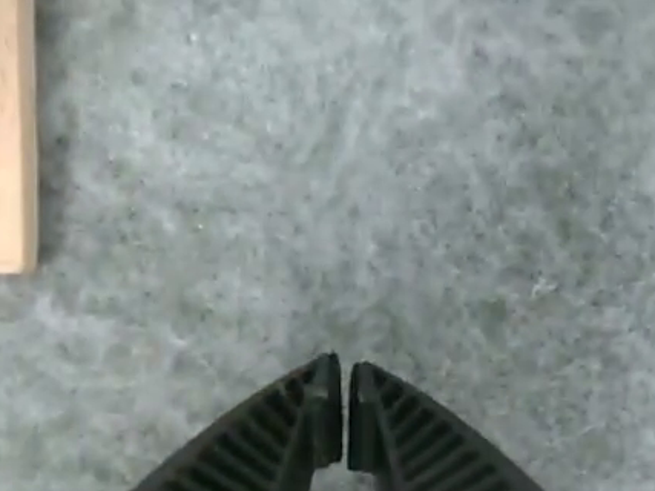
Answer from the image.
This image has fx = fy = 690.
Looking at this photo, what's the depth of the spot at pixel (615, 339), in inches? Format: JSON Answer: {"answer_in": 5.3}
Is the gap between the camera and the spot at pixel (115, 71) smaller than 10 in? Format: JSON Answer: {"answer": true}
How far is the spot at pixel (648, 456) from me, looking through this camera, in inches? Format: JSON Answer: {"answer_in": 5.3}
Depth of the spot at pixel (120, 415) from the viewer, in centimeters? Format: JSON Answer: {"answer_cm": 12.8}
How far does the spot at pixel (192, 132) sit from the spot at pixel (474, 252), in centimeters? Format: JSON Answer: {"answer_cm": 5.8}
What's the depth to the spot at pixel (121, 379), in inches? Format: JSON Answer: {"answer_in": 5.1}
